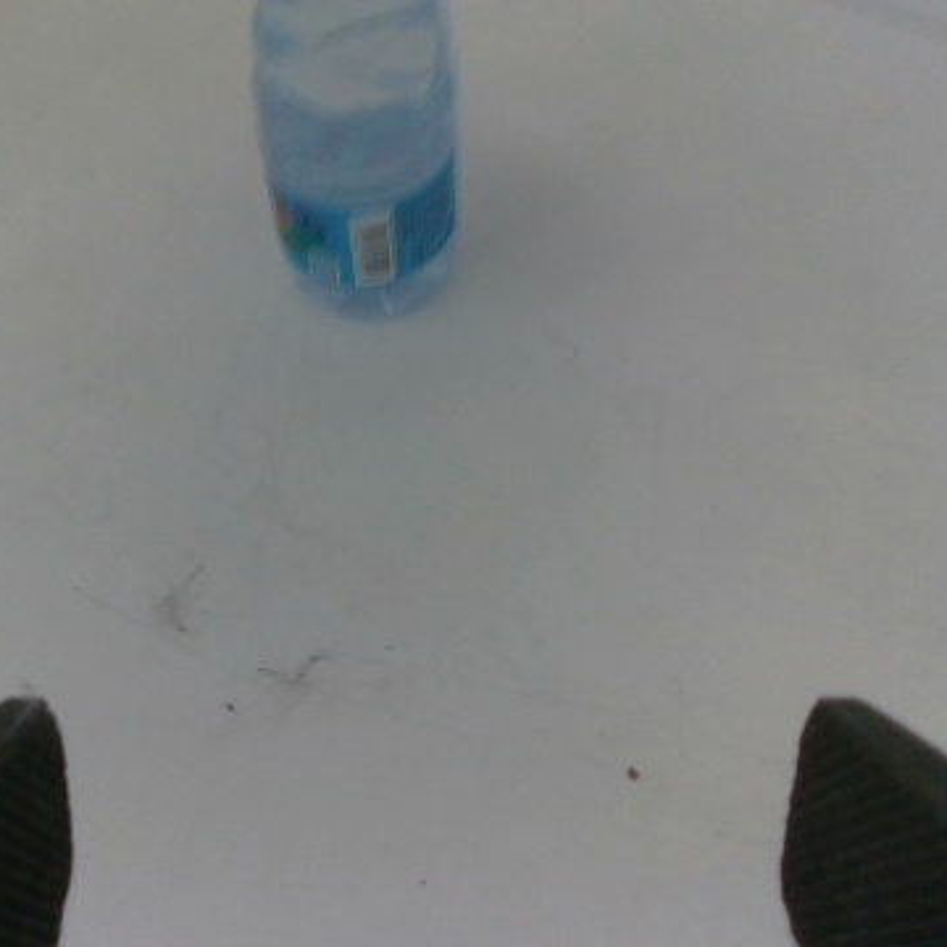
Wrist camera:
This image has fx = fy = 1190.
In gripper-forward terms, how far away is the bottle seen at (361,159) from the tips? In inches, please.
About 10.8 inches.
